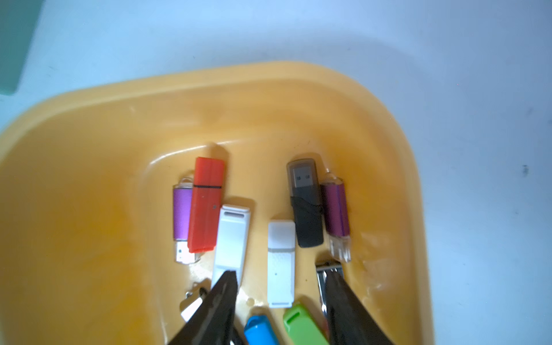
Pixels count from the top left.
claw tip to the white usb flash drive at pixel (280, 262) distance (centimeters): 3
